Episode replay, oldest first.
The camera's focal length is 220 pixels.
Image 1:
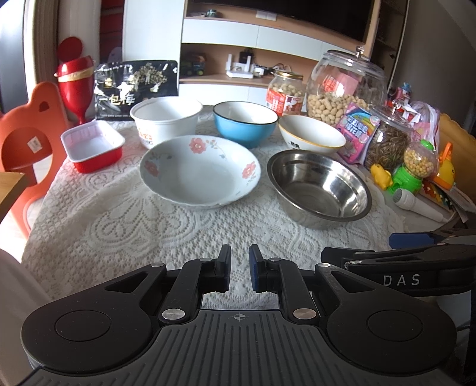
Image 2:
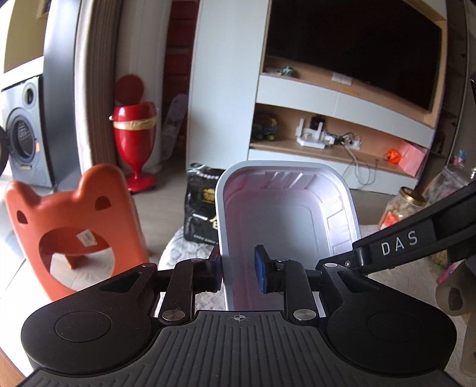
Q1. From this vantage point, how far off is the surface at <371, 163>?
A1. The surface at <371, 163> sits 1692 mm from the camera.

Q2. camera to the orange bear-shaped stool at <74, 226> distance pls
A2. The z-distance from the camera to the orange bear-shaped stool at <74, 226> is 353 mm.

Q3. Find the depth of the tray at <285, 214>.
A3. Judging by eye, the tray at <285, 214> is 190 mm from the camera.

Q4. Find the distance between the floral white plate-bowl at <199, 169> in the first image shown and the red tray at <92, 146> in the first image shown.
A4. The 3D distance between the floral white plate-bowl at <199, 169> in the first image shown and the red tray at <92, 146> in the first image shown comes to 268 mm.

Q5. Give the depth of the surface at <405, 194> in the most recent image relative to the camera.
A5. The surface at <405, 194> in the most recent image has a depth from the camera of 470 mm.

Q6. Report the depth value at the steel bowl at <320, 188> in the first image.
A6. Measured from the camera, the steel bowl at <320, 188> in the first image is 387 mm away.

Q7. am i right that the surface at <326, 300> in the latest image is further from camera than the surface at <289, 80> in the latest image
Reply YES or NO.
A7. NO

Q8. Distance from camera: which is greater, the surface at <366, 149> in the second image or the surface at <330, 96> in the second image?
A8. Between the surface at <366, 149> in the second image and the surface at <330, 96> in the second image, the greater distance from the camera belongs to the surface at <366, 149> in the second image.

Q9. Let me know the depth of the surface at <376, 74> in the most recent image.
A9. The scene depth at the surface at <376, 74> in the most recent image is 1370 mm.

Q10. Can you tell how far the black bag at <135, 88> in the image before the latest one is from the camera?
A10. The scene depth at the black bag at <135, 88> in the image before the latest one is 478 mm.

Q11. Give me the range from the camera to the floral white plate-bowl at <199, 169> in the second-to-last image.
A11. The floral white plate-bowl at <199, 169> in the second-to-last image has a depth from the camera of 389 mm.

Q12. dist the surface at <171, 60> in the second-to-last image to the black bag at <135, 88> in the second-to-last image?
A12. Taking depth into account, the surface at <171, 60> in the second-to-last image and the black bag at <135, 88> in the second-to-last image are 116 mm apart.

